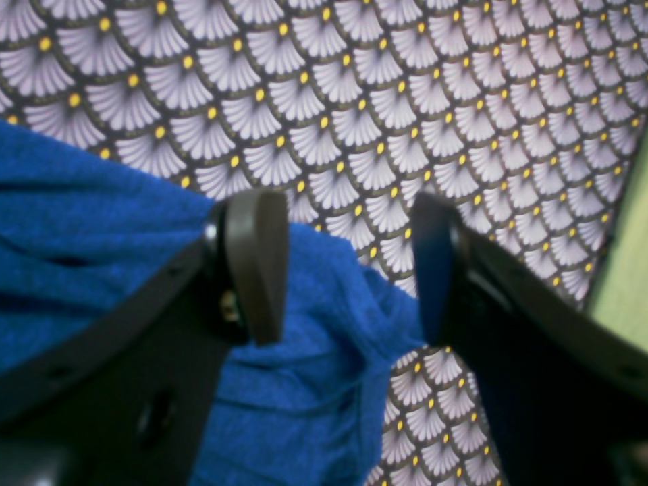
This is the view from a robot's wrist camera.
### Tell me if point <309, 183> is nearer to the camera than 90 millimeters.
No.

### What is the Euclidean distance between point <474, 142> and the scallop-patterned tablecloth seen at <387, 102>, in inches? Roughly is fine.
3 inches.

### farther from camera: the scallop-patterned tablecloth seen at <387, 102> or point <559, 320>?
The scallop-patterned tablecloth seen at <387, 102>.

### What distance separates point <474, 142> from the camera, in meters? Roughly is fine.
0.24 meters.

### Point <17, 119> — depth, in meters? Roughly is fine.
0.18 meters.

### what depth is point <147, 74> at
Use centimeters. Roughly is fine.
19 centimeters.

